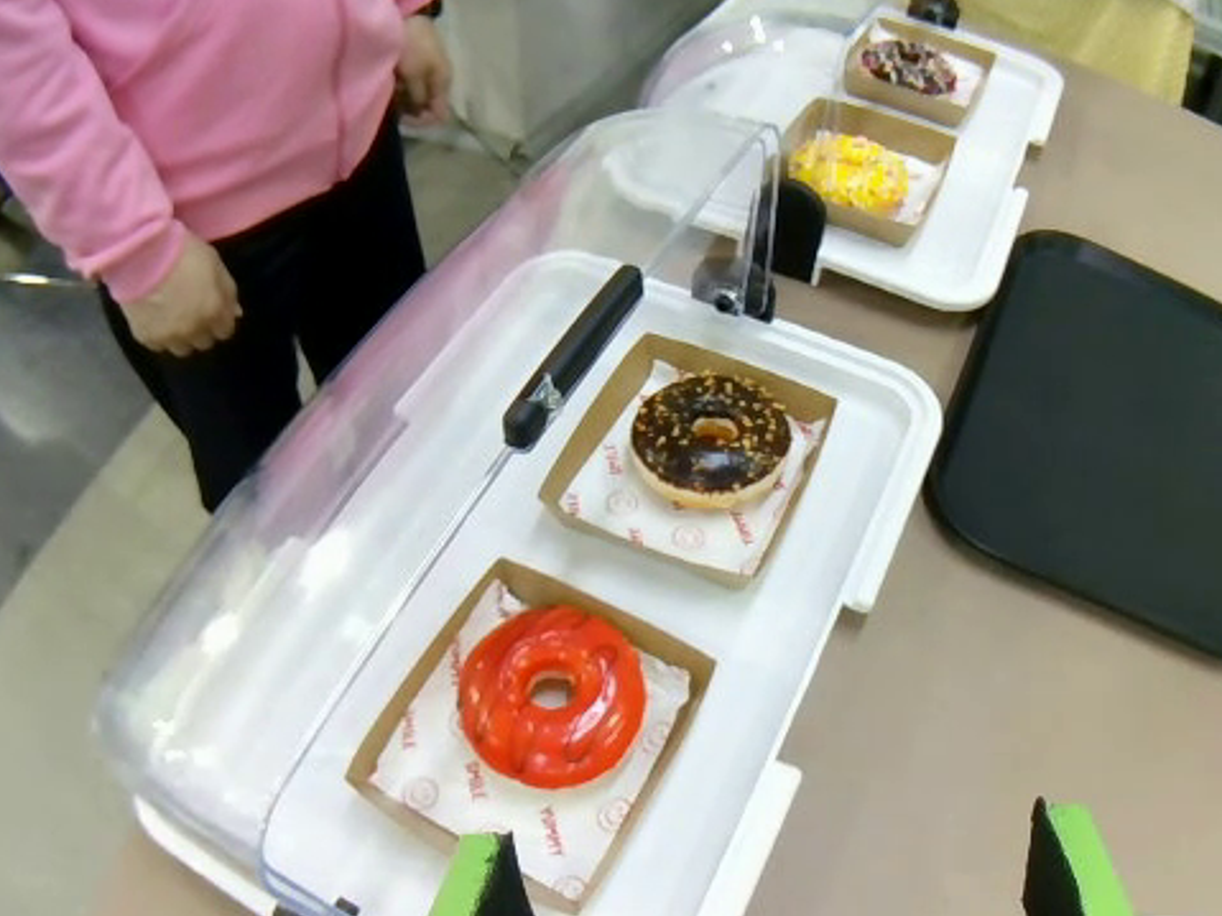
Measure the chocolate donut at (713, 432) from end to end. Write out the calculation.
Actual span: about 9.2 cm
Edges: (631, 434), (788, 446)
Apparent span = sqrt((788 - 631)^2 + (446 - 434)^2) = 157 px
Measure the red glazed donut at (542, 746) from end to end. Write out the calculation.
Actual span: about 8.8 cm
Edges: (460, 696), (644, 696)
Apparent span = 644 - 460 = 184 px
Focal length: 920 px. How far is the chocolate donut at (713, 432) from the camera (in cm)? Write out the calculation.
Distance = focal length * actual span / apparent span = 920 * 9.2 / 157 = 53.9 cm
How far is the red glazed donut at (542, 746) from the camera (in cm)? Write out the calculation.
Distance = focal length * actual span / apparent span = 920 * 8.8 / 184 = 44.0 cm
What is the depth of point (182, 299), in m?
0.655
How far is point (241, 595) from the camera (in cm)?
29.0
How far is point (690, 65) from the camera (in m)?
0.574
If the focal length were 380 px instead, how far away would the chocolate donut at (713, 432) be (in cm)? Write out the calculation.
Distance = focal length * actual span / apparent span = 380 * 9.2 / 157 = 22.3 cm
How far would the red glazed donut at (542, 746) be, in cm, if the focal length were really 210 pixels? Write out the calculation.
Distance = focal length * actual span / apparent span = 210 * 8.8 / 184 = 10.0 cm
